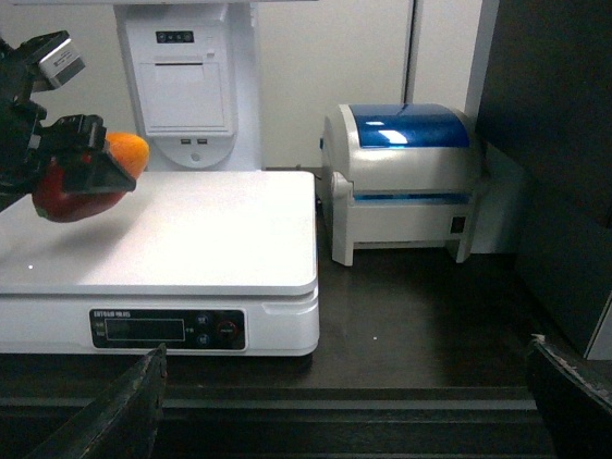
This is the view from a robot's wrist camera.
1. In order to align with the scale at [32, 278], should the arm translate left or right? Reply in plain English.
In this image, the scale at [32, 278] sits on the gripper's left.
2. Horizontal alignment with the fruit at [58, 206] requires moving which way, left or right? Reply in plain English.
Measured against the claw, the fruit at [58, 206] lies left.
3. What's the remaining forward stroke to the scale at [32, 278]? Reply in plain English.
The forward offset of the scale at [32, 278] from the gripper's fingertips along the approach axis is 23.3 cm.
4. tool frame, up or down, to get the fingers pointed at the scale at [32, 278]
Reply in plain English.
In the tool frame, pointing straight at the scale at [32, 278] requires the gripper to move down.
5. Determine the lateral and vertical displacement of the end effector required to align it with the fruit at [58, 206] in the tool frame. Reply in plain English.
The alignment correction needed for the fruit at [58, 206] in the tool frame is 20.2 cm to the left and 6.5 cm down.
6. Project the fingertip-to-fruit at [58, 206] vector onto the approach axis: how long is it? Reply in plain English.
The remaining forward travel before the fingers are even with the fruit at [58, 206] is 24.0 cm.
